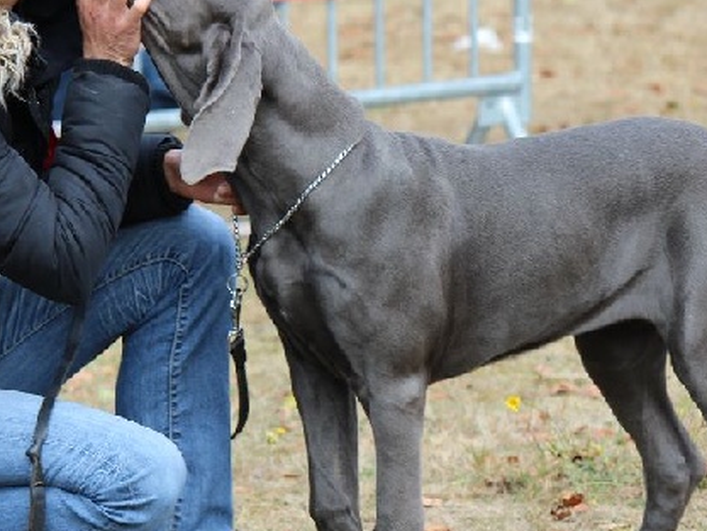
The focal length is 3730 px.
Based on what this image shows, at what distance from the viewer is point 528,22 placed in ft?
64.5

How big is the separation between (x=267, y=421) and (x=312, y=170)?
459 cm

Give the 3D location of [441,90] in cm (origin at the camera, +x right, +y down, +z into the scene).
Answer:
(43, -86, 1835)

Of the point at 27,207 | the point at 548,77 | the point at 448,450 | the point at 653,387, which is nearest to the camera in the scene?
the point at 27,207

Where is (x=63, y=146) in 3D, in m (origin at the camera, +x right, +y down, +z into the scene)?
(-0.61, -0.25, 7.87)

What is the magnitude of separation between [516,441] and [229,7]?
4112mm

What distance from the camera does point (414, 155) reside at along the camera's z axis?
27.5 feet

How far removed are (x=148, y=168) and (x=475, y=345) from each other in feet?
2.81

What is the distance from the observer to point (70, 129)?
25.8 ft

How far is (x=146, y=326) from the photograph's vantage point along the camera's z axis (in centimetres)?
868

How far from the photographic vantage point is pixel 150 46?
8102 millimetres

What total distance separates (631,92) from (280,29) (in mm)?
16473

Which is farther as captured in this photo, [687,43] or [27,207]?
[687,43]

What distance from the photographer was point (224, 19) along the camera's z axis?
7.90 meters

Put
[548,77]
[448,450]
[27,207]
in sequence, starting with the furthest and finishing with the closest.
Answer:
[548,77]
[448,450]
[27,207]

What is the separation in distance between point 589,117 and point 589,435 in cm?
1115

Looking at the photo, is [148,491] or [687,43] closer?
[148,491]

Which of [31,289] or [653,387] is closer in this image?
[31,289]

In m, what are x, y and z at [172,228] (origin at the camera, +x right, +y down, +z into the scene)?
(-0.42, -0.09, 8.69)

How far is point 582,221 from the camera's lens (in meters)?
8.67

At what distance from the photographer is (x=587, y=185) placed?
8699mm

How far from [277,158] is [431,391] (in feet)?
16.7

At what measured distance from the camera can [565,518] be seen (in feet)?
34.9
